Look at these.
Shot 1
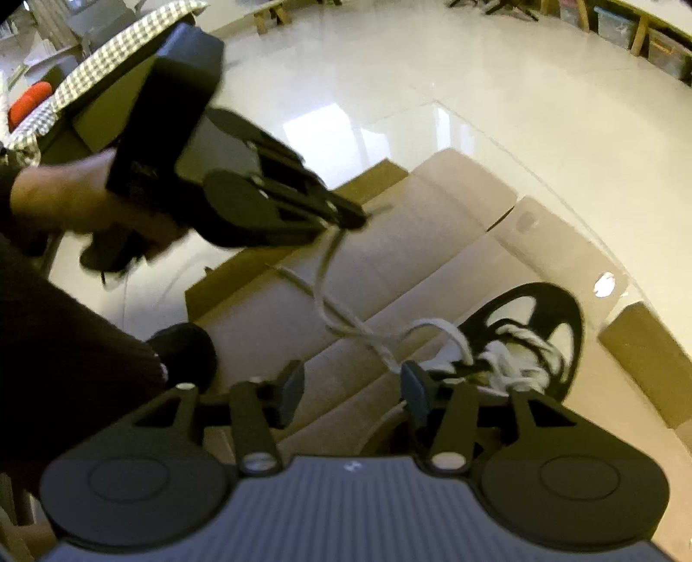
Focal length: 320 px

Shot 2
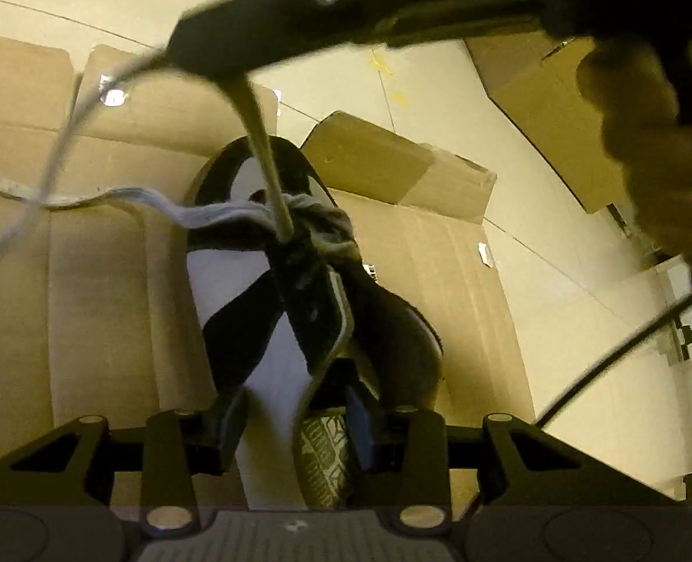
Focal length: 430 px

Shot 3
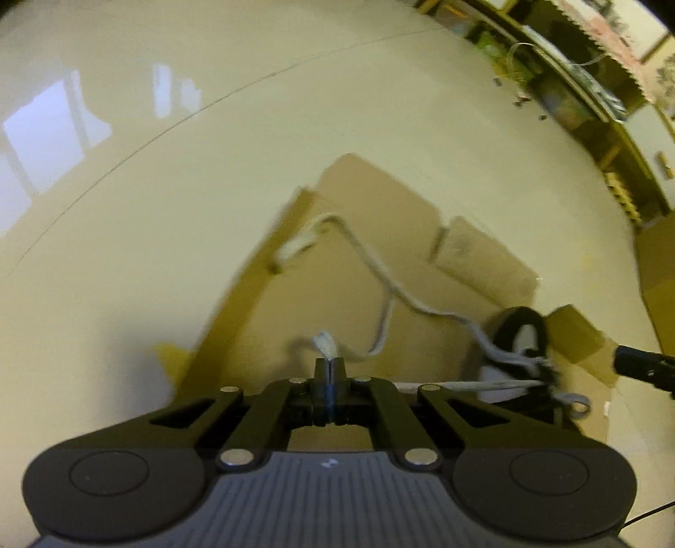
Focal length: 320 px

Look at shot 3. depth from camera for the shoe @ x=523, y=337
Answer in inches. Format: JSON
{"result_in": 9.6}

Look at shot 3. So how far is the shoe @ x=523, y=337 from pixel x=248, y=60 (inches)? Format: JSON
{"result_in": 18.9}

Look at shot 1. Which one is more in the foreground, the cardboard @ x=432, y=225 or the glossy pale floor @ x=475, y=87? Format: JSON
{"result": "cardboard"}

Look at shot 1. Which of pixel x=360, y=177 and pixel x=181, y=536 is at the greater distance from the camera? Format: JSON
{"result": "pixel x=360, y=177"}

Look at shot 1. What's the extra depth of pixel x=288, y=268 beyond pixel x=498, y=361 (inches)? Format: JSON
{"result_in": 6.7}

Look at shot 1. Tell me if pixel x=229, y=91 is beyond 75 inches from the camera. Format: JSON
{"result": false}

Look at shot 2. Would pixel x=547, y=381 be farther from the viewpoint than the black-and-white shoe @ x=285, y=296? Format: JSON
{"result": true}

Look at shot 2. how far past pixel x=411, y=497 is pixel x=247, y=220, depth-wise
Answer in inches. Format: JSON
{"result_in": 4.5}

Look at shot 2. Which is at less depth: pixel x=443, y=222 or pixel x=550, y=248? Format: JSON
{"result": "pixel x=443, y=222"}

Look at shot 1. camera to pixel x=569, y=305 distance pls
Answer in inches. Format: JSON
{"result_in": 8.0}

